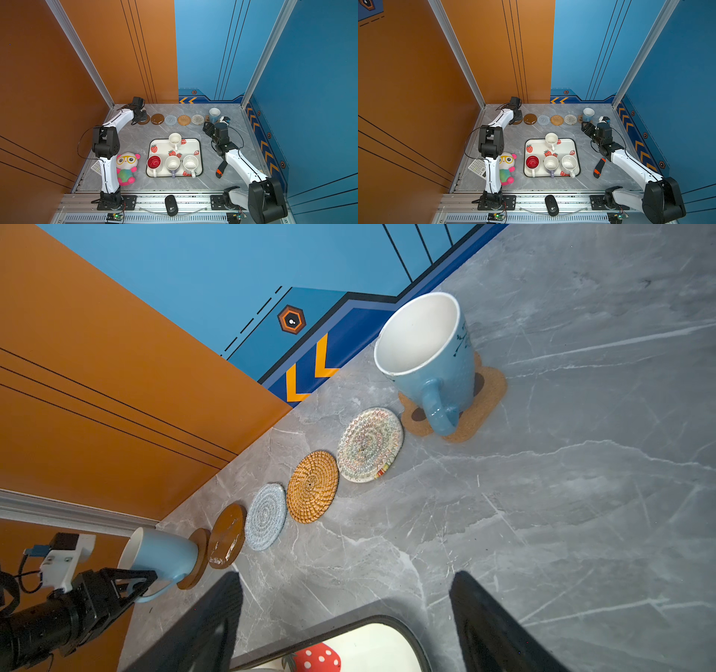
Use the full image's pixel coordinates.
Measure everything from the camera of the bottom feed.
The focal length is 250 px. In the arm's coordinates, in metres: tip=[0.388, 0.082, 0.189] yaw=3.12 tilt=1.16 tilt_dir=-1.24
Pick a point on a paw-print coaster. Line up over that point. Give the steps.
Paw-print coaster: at (484, 398)
Where the gripper would land: (475, 598)
Offset right in the image ~ 0.056 m
Offset up in the image ~ 0.172 m
Image right, in the arm's axes = (cos(yaw), sin(yaw)) = (cos(3.12), sin(3.12)) = (-1.000, 0.022)
Image up, in the arm's axes = (-sin(yaw), cos(yaw)) = (-0.022, -1.000)
Move = offset right * image right + offset up * image up = 0.056 * (-1.000, 0.022) + 0.172 * (-0.022, -1.000) = (-0.060, -0.171) m
Goal = tip + move = (0.388, 0.082) + (-0.060, -0.171) = (0.328, -0.089) m
Length of the move = sqrt((-0.060)**2 + (-0.171)**2) = 0.181 m
Lined up to begin with (within 0.02 m)? 0.181 >= 0.02, so no
